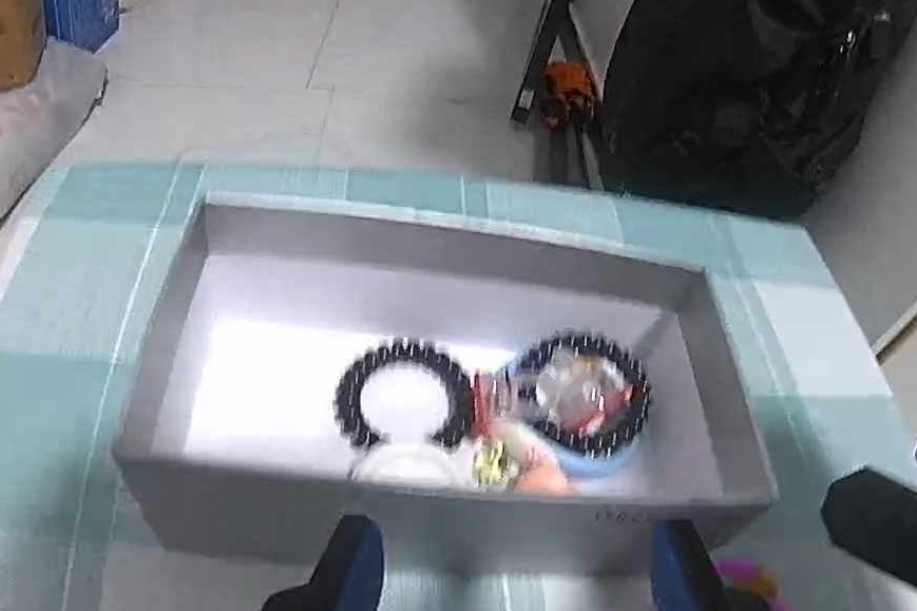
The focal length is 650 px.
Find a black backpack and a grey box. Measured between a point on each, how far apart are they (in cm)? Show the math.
Black backpack: pixel (763, 32), depth: about 40.4 cm
Grey box: pixel (206, 384), depth: about 21.7 cm
Gap in the image plane: about 39.1 cm
Depth gap = 40.4 - 21.7 = 18.7 cm
Straight-line distance = sqrt(gap in the image plane^2 + depth gap^2) = sqrt(39.1^2 + 18.7^2) = 43.3 cm
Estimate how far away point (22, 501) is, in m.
0.169
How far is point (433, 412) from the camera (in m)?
0.235
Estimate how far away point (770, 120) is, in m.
0.454
